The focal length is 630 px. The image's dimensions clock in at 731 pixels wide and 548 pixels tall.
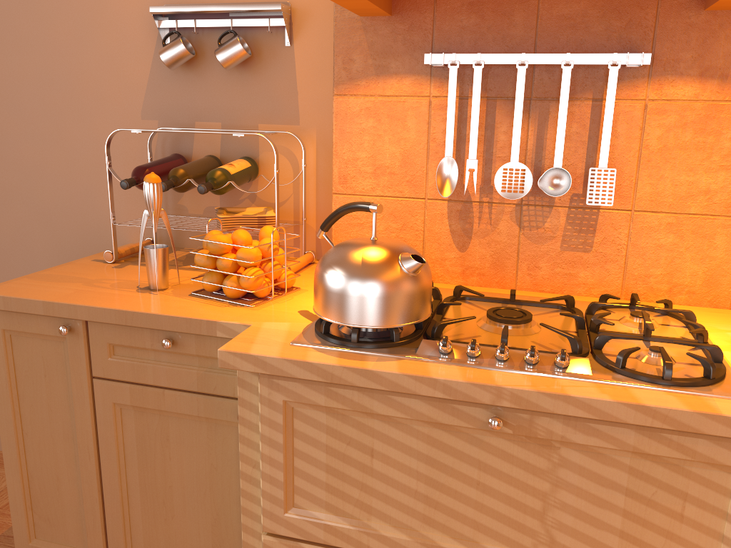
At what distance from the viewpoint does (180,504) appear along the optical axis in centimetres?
153

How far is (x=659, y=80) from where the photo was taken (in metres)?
1.44

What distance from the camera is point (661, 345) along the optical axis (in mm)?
1240

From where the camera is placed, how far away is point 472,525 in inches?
45.7

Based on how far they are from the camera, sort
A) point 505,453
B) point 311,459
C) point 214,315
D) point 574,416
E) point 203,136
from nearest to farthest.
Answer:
point 574,416, point 505,453, point 311,459, point 214,315, point 203,136

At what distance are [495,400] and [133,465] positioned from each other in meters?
0.95

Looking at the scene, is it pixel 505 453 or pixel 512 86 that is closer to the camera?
pixel 505 453

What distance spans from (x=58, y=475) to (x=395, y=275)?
1074 millimetres

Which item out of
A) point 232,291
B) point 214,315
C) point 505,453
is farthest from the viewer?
point 232,291

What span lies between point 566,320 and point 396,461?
501 millimetres

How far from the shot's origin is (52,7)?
1.97 m

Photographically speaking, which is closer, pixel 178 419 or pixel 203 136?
pixel 178 419

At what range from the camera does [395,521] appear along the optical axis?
120 cm

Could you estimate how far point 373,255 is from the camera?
1.20 metres

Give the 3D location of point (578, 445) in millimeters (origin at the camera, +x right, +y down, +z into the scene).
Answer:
(359, 289, 1066)

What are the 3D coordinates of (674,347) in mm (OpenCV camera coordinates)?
(600, 144, 1230)

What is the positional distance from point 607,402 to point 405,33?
3.31 ft

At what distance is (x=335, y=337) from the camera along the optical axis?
4.00 feet

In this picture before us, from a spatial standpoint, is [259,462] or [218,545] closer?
[259,462]

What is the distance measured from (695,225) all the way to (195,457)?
4.24 feet

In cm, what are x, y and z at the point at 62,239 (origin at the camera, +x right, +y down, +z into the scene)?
(-103, -12, 216)

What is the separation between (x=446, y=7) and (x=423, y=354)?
0.87m

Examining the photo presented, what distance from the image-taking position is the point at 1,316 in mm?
1531
